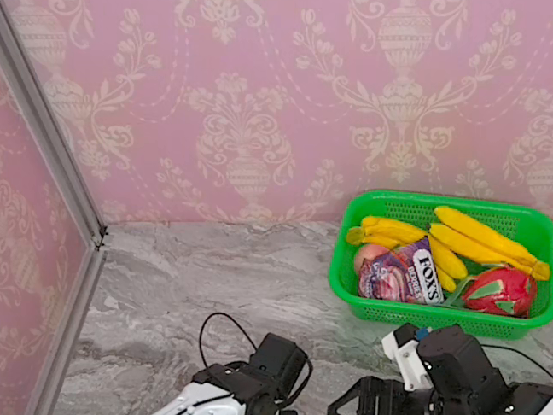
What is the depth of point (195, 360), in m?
1.045
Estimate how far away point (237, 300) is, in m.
1.123
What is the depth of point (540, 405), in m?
0.634
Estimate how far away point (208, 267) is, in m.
1.169
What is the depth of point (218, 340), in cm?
107.0
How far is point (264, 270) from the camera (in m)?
1.174
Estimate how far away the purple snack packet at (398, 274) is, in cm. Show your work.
True span ≈ 14.2 cm
Endpoints: (357, 277), (440, 271)
Span in pixels = √((440 - 357)² + (277 - 271)²) = 83 px
Focal length ≈ 630 px
Distance = focal length · true span / span in pixels = 630 · 14.2 / 83 = 107.8 cm
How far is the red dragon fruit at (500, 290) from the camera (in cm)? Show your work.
True span ≈ 11.8 cm
Endpoints: (465, 280), (536, 300)
Span in pixels = √((536 - 465)² + (300 - 280)²) = 74 px
Distance = focal length · true span / span in pixels = 630 · 11.8 / 74 = 100.5 cm
